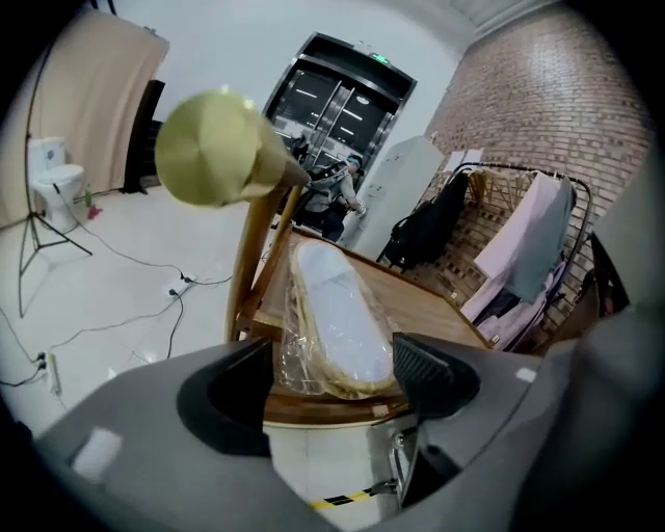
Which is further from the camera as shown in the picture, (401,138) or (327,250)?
(401,138)

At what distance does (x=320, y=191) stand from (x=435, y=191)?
1269 mm

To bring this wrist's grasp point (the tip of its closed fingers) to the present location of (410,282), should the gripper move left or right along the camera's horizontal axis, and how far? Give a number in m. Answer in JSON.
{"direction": "right", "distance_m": 0.250}

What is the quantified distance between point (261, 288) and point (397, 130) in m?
3.08

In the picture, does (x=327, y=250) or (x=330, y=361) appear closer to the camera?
(x=330, y=361)

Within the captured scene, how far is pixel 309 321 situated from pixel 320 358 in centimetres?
3.5

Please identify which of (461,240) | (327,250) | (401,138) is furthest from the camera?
(401,138)

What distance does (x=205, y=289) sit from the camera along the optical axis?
84.3cm

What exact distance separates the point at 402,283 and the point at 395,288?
0.08 meters

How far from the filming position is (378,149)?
219.3 centimetres

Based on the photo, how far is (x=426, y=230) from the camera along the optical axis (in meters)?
0.97

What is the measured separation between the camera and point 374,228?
5.951 ft

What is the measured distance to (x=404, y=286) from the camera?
1.449 ft

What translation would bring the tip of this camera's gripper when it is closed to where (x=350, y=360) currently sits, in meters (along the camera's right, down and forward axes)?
(0.006, 0.024, 0.003)

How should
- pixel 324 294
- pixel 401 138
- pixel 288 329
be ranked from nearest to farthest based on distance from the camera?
pixel 288 329, pixel 324 294, pixel 401 138

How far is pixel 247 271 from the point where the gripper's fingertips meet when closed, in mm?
91

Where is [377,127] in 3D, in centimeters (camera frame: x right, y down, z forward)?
(75.3, -229.9, 211.9)

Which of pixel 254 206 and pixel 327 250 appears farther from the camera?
pixel 327 250

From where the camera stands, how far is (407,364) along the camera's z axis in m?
0.07

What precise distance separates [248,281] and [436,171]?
2.21 metres

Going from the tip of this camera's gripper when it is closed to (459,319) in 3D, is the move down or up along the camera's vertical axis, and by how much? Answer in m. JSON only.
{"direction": "down", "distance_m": 0.144}

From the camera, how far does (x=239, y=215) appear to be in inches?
74.50

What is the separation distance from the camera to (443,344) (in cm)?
5.7

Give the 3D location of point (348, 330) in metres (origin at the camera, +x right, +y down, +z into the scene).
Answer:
(0.014, 0.063, 0.138)

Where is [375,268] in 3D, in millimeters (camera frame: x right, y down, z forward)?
(122, 17, 443)

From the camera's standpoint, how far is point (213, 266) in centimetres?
102.5

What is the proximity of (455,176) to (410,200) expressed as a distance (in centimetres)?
91.2
